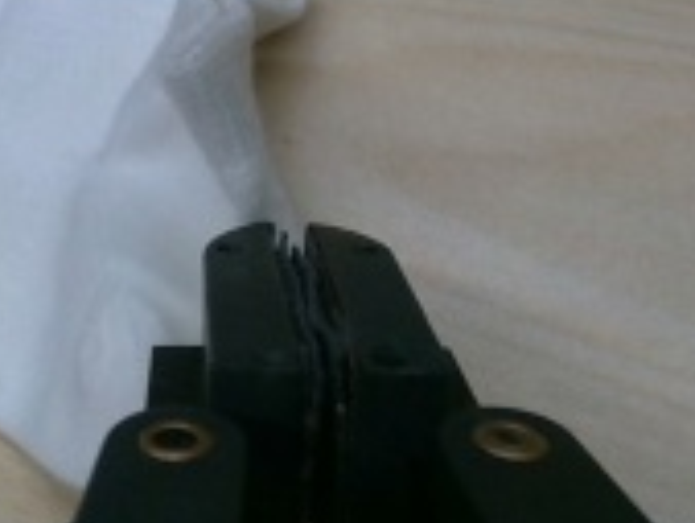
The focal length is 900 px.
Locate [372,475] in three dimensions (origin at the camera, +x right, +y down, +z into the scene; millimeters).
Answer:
(2, 18, 77)

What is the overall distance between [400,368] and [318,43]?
8.7cm

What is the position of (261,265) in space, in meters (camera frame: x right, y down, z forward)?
(-0.009, 0.000, 0.092)

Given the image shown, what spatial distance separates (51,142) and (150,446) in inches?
3.22

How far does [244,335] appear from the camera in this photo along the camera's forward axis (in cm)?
8.0

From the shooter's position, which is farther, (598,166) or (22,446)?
(598,166)

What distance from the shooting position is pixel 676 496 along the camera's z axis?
0.384 ft

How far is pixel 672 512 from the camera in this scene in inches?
4.58

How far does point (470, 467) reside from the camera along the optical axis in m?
0.070

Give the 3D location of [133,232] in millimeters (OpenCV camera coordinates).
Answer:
(-29, -4, 120)

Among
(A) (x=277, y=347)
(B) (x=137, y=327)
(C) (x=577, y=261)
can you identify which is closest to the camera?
(A) (x=277, y=347)

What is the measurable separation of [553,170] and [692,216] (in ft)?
0.064

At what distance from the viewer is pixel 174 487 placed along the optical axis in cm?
6.4

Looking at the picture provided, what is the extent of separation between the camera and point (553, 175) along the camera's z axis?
137 mm

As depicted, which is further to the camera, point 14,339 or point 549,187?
point 549,187

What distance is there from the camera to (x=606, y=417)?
121 mm

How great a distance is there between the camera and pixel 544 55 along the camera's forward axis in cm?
14.6

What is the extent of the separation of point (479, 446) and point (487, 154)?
0.241ft

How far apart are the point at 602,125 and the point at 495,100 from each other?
0.052ft

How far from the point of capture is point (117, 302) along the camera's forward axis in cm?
11.3

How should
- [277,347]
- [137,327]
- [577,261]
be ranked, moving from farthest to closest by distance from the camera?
[577,261]
[137,327]
[277,347]

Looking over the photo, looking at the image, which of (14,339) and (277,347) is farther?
(14,339)

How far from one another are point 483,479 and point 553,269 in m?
0.066
